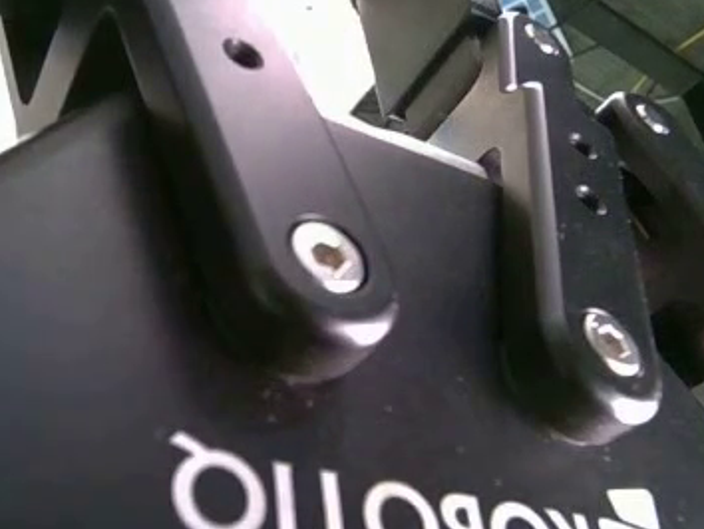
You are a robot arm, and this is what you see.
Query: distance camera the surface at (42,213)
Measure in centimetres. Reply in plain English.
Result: Seen from the camera, the surface at (42,213) lies at a depth of 7.2 centimetres.
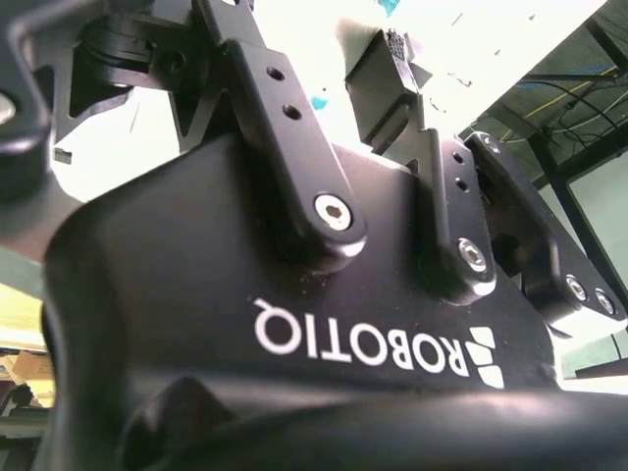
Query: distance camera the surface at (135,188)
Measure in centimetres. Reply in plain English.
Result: Seen from the camera, the surface at (135,188) lies at a depth of 6.8 centimetres.
